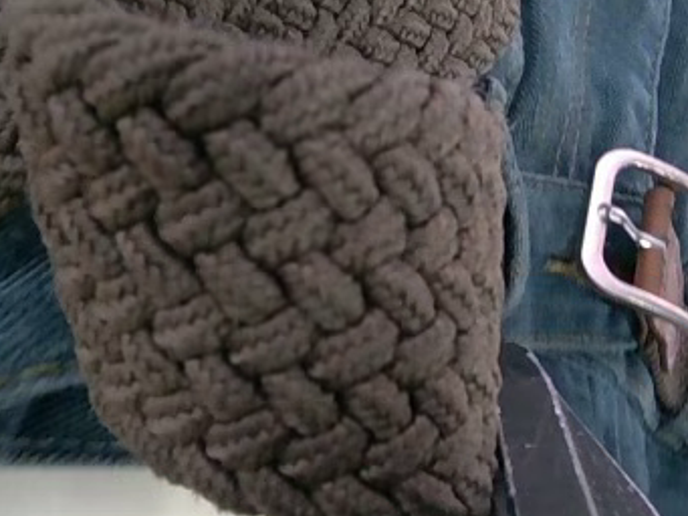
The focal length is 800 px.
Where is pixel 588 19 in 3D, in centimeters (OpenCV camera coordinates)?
(6.3, -6.2, 20.8)

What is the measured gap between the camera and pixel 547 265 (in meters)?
0.188

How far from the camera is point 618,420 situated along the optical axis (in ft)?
0.686

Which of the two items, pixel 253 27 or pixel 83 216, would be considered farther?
pixel 253 27

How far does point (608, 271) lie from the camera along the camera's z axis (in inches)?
7.54

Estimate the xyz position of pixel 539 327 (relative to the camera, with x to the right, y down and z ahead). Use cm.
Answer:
(4.6, 1.6, 18.6)

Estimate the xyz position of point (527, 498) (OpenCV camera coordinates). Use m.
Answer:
(0.015, 0.019, 0.063)

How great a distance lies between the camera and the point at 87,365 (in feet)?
0.200

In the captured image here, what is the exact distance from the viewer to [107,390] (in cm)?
6.0

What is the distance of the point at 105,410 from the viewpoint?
61 mm

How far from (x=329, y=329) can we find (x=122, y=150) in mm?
19

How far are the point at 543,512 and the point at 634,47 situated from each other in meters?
0.191

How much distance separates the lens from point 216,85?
0.174 feet

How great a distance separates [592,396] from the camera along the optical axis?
200mm

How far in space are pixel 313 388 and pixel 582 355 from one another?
15.5cm

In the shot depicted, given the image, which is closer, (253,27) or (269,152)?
(269,152)

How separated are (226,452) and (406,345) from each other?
0.050 feet

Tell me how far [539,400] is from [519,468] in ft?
0.036

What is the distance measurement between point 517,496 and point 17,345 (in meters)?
0.055

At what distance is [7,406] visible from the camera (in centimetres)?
9.2
